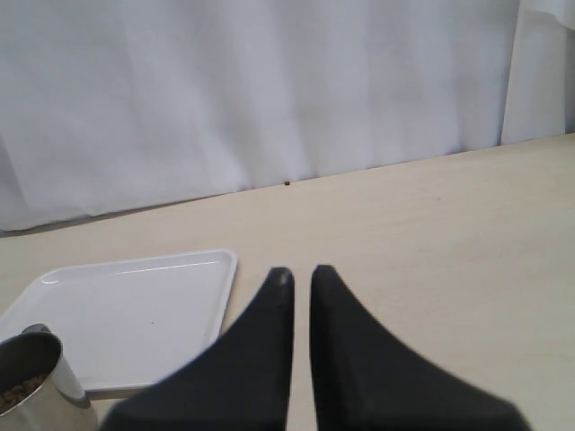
distance camera pixel (386, 43)
Spell it out.
sixty centimetres

Which is nearer to the camera, would you say: pixel (437, 99) or pixel (271, 343)?
pixel (271, 343)

Which of pixel (438, 409) and pixel (101, 404) is the camera farther from?
pixel (101, 404)

Can you tell how far pixel (56, 262) is from the camera? Spell it out.
sixty centimetres

What's the camera depth reading for pixel (48, 39)? Spell it out.
fifty-seven centimetres

Please estimate how far pixel (271, 343) lies from pixel (48, 39). Spell it out.
sixty-two centimetres

Compute the norm of the vector from pixel (437, 99) to pixel (56, 262). Spell it out.
fifty-eight centimetres

